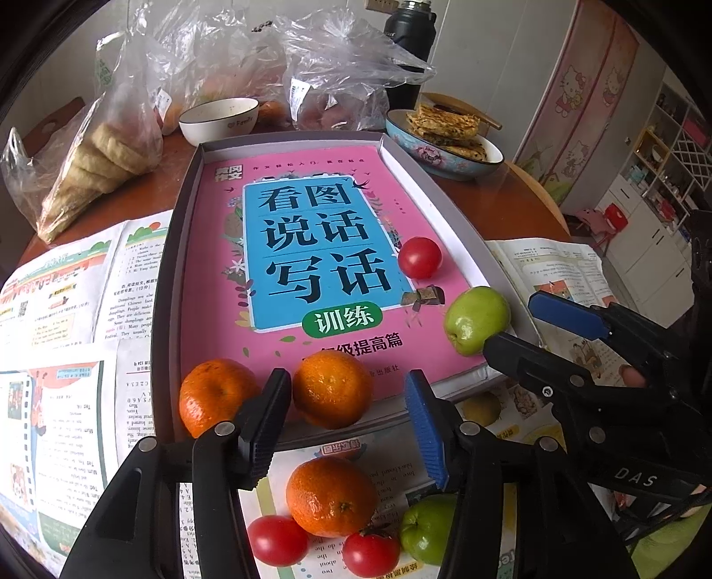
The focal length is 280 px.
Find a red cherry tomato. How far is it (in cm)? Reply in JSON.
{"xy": [418, 256], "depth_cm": 18.2}
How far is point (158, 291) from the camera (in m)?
0.130
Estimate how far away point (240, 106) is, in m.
0.308
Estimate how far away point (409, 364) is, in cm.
16.1
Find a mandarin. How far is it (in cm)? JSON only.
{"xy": [332, 499], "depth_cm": 8.9}
